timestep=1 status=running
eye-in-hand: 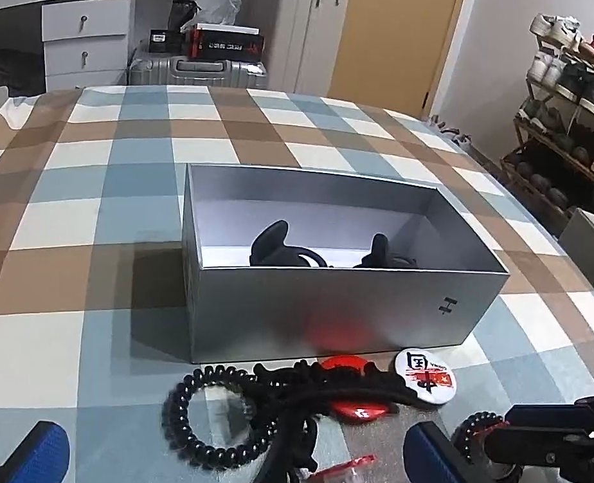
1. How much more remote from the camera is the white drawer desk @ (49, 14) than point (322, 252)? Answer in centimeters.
78.8
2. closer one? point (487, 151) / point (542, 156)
point (542, 156)
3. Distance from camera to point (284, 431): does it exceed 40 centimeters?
No
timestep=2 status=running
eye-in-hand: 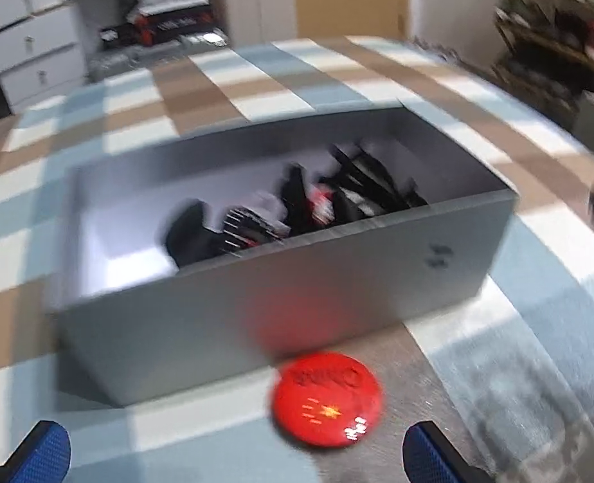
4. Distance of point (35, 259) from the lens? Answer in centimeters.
21.2
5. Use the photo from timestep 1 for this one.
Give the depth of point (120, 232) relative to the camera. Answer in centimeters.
25.8
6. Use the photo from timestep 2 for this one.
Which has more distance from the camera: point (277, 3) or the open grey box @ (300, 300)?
point (277, 3)
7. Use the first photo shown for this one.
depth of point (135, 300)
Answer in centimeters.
21.3
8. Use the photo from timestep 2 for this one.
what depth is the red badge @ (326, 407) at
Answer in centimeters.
13.6
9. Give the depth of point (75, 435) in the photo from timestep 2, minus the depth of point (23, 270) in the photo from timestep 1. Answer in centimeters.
-8.0
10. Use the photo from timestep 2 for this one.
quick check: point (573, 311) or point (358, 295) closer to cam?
point (358, 295)
